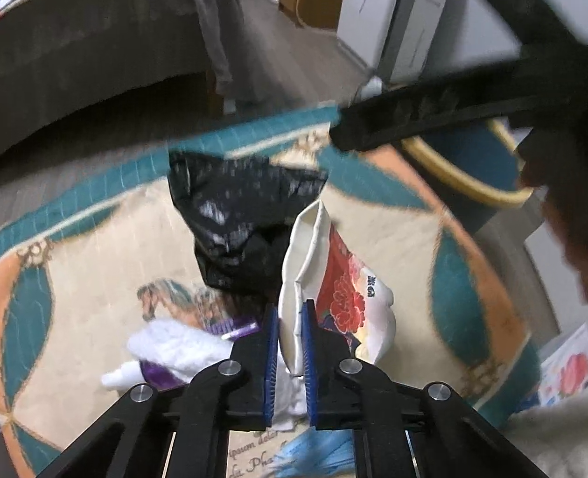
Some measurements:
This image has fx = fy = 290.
Input: What is the direct line distance between the patterned mat @ (72, 288) and the blue face mask @ (315, 451)?
Output: 23.4 cm
Input: Need depth of the black plastic bag @ (235, 222) from the camera.
Output: 18.6 cm
Input: what is distance of the blue face mask @ (315, 451) to the camera
Output: 14.1 cm
Input: Along the viewing direction, how far away is the surface at (269, 438)?
Output: 16.3 cm
Input: Estimate the true distance between the black plastic bag @ (235, 222) and the surface at (373, 166).
Output: 18.4 cm
